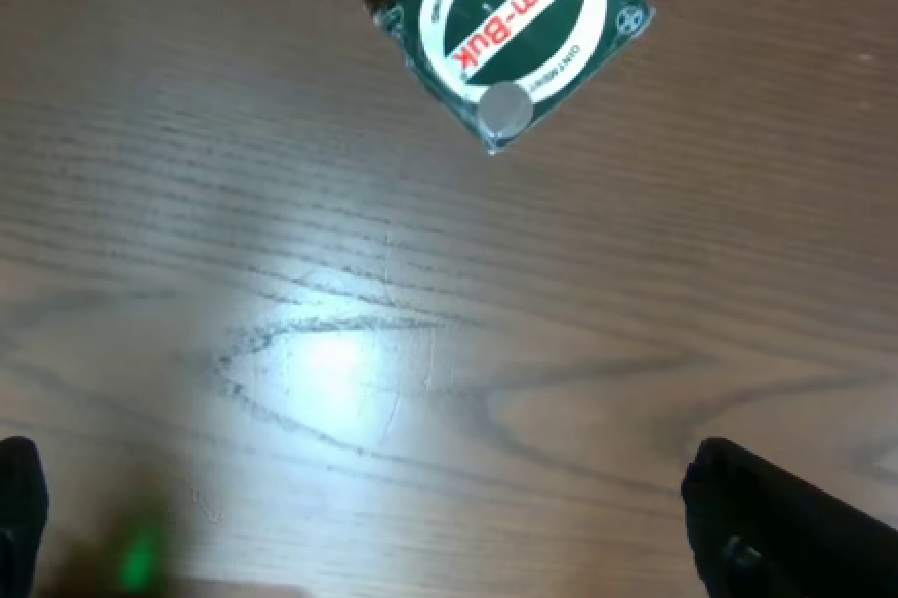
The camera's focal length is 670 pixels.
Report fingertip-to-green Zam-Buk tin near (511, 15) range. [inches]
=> 5.9 inches
